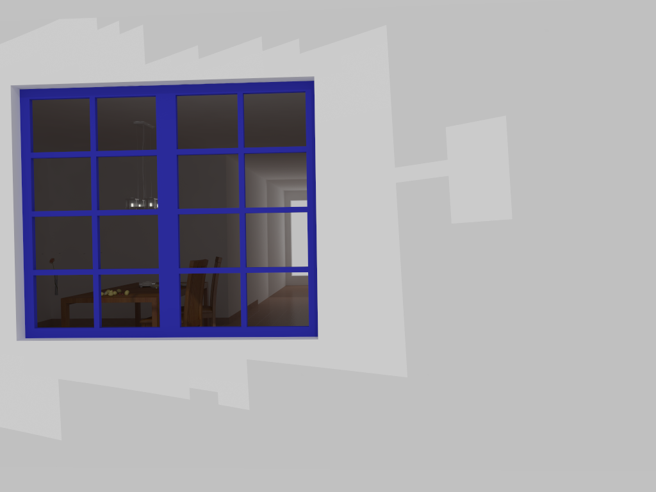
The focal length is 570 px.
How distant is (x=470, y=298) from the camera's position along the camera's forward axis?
305cm

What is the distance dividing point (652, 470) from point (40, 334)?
11.3 ft

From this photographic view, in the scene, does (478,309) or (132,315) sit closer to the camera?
(478,309)

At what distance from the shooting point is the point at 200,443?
3.15m

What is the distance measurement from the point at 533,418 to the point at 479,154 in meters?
1.45

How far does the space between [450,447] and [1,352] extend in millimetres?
2550

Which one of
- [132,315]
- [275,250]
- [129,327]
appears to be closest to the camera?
[129,327]

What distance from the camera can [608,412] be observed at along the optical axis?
119 inches

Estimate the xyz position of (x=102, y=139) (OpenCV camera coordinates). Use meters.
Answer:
(-2.76, -1.30, 6.97)

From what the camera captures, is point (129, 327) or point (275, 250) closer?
point (129, 327)

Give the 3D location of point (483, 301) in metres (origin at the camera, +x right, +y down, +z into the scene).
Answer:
(0.84, 0.30, 3.05)

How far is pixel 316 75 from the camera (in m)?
3.08

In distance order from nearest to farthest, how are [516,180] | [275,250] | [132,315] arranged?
[516,180] < [132,315] < [275,250]

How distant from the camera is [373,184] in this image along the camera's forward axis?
3072 mm

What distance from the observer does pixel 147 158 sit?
8421mm

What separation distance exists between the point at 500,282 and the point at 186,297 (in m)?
3.36

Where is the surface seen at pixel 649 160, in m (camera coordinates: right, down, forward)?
(1.69, -0.45, 2.99)

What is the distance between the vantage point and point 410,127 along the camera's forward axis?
306cm

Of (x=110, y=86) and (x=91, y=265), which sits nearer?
(x=110, y=86)

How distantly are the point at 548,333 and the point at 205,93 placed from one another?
230cm

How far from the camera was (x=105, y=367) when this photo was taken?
125 inches

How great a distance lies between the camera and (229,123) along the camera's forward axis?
6.10 metres

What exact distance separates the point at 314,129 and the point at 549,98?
127 cm
